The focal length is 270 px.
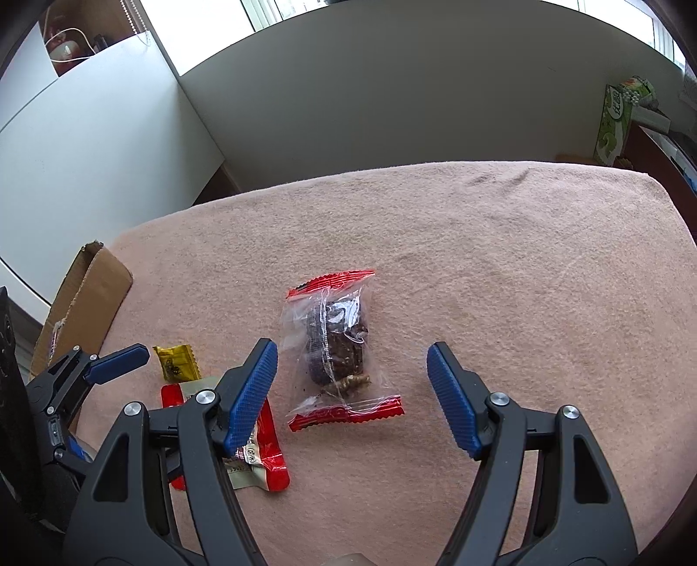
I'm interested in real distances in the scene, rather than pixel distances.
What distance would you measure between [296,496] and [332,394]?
0.203 feet

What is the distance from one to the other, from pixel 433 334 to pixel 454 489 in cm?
8.0

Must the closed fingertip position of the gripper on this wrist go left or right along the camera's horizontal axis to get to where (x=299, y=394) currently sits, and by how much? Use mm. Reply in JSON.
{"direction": "left", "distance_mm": 27}

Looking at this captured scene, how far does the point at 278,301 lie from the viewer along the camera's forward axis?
17.1 centimetres

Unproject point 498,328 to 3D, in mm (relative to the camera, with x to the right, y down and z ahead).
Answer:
(77, 28, 122)

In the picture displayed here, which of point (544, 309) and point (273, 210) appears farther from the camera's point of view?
point (273, 210)

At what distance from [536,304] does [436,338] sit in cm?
6.1

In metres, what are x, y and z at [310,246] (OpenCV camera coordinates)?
(-0.028, -0.021, 0.191)

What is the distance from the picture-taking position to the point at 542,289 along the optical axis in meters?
0.124

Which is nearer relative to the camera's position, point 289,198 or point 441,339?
point 441,339

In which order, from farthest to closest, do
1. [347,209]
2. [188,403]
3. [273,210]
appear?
1. [273,210]
2. [347,209]
3. [188,403]

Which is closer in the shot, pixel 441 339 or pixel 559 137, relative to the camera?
pixel 441 339

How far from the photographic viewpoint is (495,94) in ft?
1.454

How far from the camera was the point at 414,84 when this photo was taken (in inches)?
18.62

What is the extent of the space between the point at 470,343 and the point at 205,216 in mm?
286

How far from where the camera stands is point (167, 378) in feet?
0.512

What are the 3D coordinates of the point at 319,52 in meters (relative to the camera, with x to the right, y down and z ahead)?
(-0.066, -0.485, 0.433)

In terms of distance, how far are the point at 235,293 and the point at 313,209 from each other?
92mm

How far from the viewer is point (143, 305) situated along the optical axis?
8.54 inches

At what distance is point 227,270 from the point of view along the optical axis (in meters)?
0.204

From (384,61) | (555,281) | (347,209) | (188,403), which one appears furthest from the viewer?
(384,61)

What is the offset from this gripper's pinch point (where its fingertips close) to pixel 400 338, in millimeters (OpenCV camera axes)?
(26, -4, 7)

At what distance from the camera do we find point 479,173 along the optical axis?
0.185 meters

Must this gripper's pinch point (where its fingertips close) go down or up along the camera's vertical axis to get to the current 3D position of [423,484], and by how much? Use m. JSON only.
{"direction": "down", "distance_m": 0.058}

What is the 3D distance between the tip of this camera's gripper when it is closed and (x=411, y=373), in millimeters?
32

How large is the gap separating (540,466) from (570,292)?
0.342ft

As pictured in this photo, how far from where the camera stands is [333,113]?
1.852 ft
